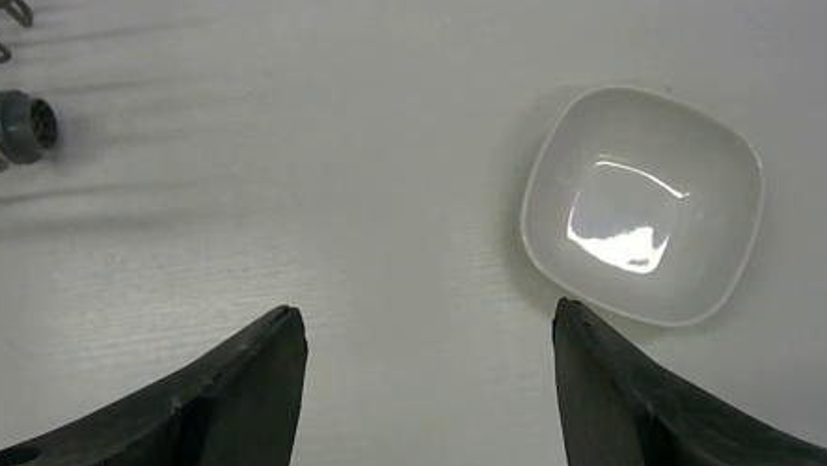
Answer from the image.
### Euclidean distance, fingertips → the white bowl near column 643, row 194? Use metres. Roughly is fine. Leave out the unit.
0.25

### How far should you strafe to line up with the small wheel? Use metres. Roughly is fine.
0.19 to the left

